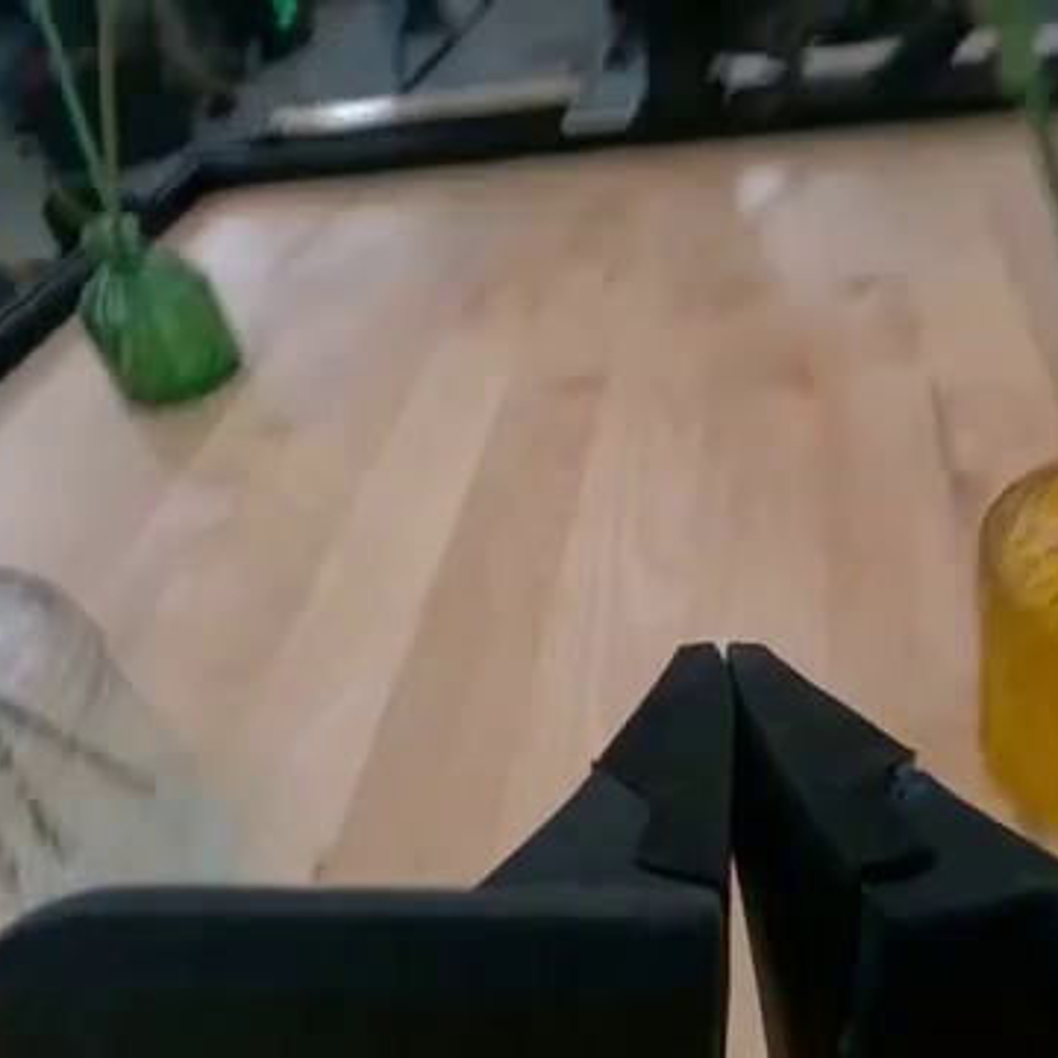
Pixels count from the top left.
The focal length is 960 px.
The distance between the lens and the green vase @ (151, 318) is 463 mm.
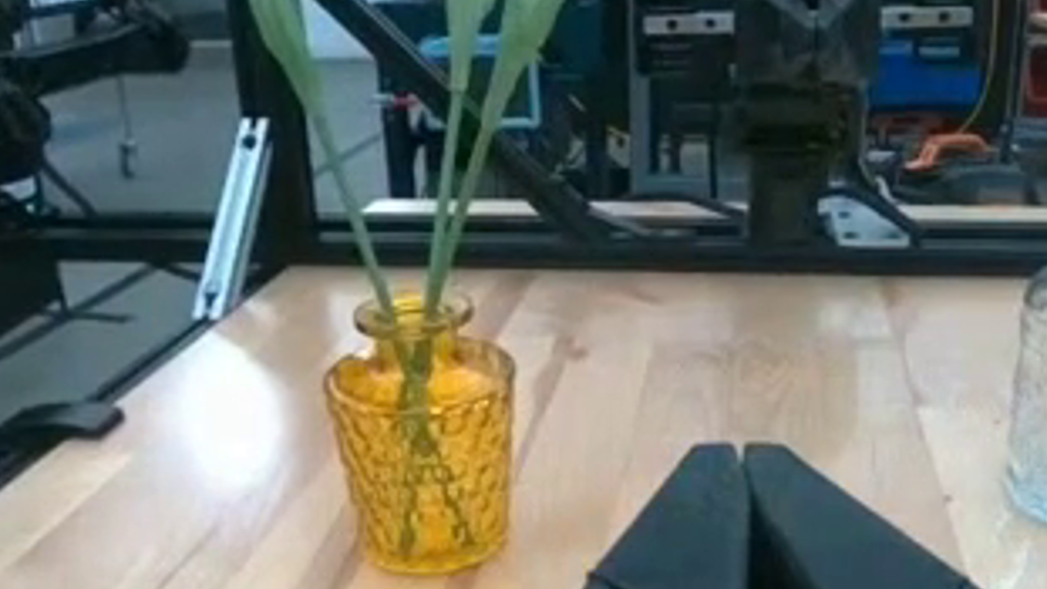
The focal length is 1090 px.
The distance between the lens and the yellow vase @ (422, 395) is 402 mm.
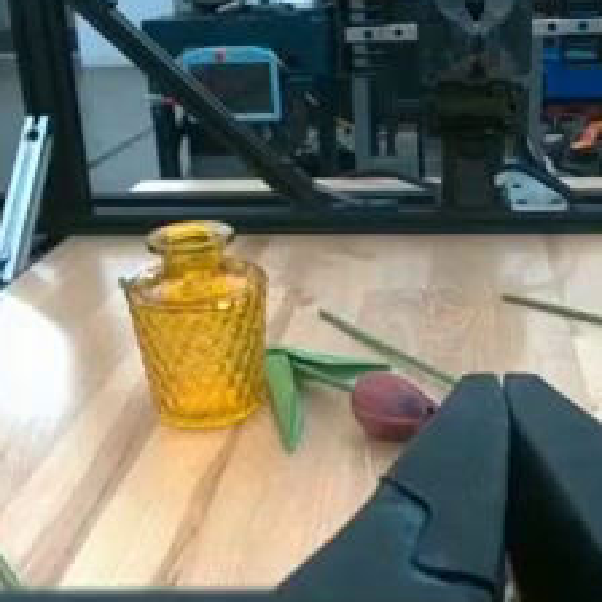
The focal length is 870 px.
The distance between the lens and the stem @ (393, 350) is 533 mm.
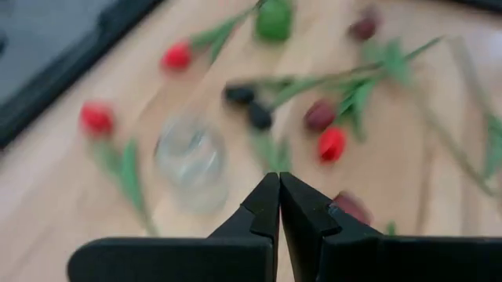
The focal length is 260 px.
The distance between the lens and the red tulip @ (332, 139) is 311 mm.
